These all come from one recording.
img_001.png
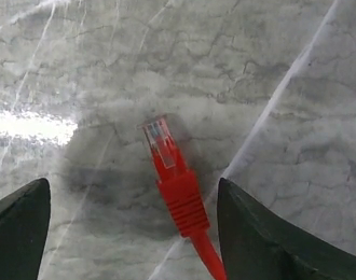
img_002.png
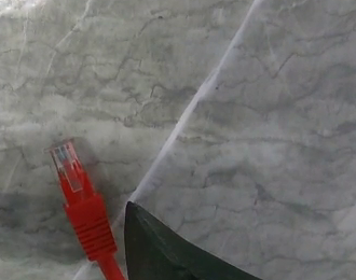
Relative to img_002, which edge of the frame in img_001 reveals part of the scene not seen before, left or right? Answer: left
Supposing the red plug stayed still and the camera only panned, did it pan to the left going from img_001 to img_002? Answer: no
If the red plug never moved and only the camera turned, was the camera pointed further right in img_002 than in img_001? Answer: yes
